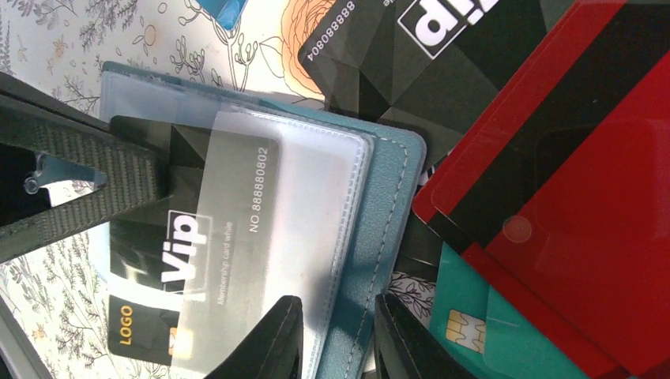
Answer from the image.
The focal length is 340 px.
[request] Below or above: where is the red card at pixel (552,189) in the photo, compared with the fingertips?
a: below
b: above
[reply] b
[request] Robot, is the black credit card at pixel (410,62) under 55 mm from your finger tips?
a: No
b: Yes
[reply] a
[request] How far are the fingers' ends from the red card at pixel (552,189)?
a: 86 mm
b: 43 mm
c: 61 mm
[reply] c
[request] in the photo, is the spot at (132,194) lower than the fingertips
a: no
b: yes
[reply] a
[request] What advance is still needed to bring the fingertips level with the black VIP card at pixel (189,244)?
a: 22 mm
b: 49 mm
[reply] a
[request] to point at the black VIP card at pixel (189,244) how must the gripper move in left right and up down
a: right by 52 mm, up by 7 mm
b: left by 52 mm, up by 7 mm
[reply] b
